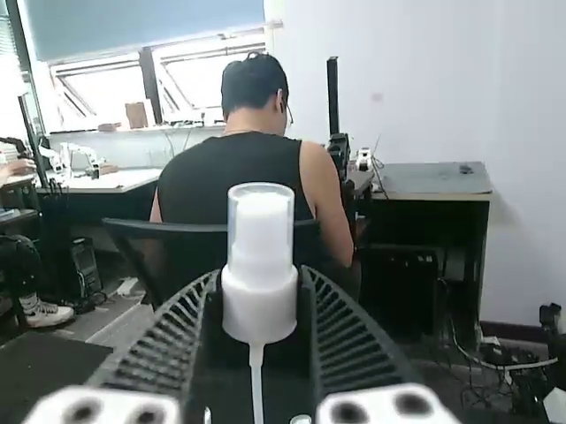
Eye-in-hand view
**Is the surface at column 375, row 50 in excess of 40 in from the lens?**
yes

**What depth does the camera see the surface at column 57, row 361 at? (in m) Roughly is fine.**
The surface at column 57, row 361 lies at roughly 0.65 m from the camera.

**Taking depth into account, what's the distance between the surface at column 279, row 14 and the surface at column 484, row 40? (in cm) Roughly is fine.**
Measured point to point, the surface at column 279, row 14 and the surface at column 484, row 40 are 92 cm apart.

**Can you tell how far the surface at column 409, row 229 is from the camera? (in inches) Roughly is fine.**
Seen from the camera, the surface at column 409, row 229 lies at a depth of 70 in.

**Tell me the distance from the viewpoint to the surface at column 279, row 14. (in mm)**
The surface at column 279, row 14 appears at a camera distance of 1953 mm.

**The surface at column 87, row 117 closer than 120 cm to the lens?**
no

